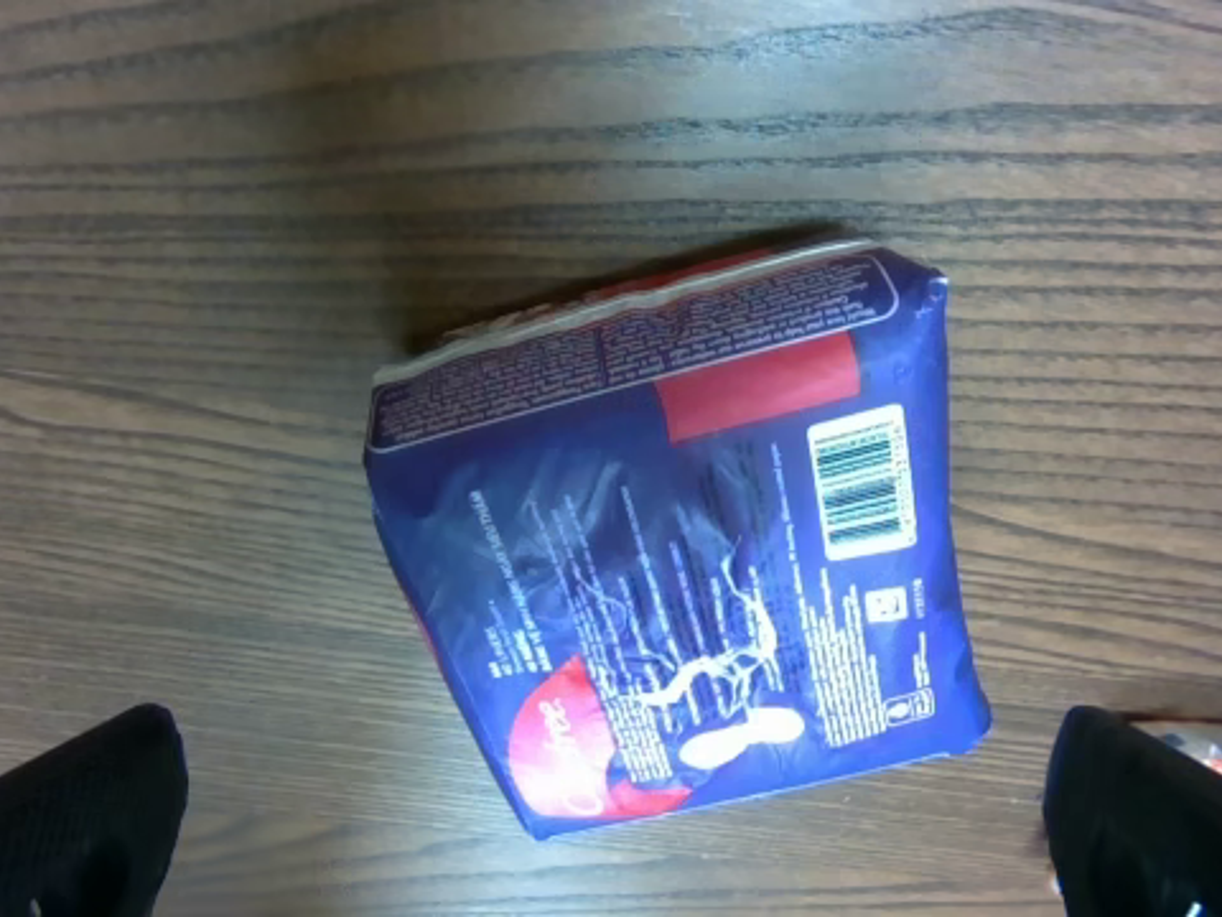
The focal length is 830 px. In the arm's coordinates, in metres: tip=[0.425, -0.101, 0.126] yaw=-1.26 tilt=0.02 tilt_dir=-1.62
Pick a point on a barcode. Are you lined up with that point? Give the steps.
Barcode: at (859, 444)
Going straight down, the gripper lands at: (586, 464)
Gap right in the image ≈ 0.052 m
Gap up in the image ≈ 0.005 m
Image right, in the arm's axes = (cos(yaw), sin(yaw)) = (cos(-1.26), sin(-1.26)) = (0.306, -0.952)
Image up, in the arm's axes = (-sin(yaw), cos(yaw)) = (0.952, 0.306)
Move = gap right * image right + gap up * image up = 0.052 * (0.306, -0.952) + 0.005 * (0.952, 0.306) = (0.021, -0.048) m
Target = tip + move = (0.425, -0.101) + (0.021, -0.048) = (0.446, -0.149) m
Distance to move = sqrt(0.021^2 + (-0.048)^2) = 0.052 m
Lined up (within 0.02 m)? 0.052 >= 0.02, so no
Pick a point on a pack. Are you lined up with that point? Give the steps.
Pack: at (655, 457)
Going straight down, the gripper lands at: (586, 464)
Gap right in the image ≈ 0.013 m
Gap up in the image ≈ 0.002 m
Image right, in the arm's axes = (cos(yaw), sin(yaw)) = (cos(-1.26), sin(-1.26)) = (0.306, -0.952)
Image up, in the arm's axes = (-sin(yaw), cos(yaw)) = (0.952, 0.306)
Move = gap right * image right + gap up * image up = 0.013 * (0.306, -0.952) + 0.002 * (0.952, 0.306) = (0.006, -0.012) m
Target = tip + move = (0.425, -0.101) + (0.006, -0.012) = (0.431, -0.113) m
Distance to move = sqrt(0.006^2 + (-0.012)^2) = 0.013 m
Lined up (within 0.02 m)? 0.013 < 0.02, so yes
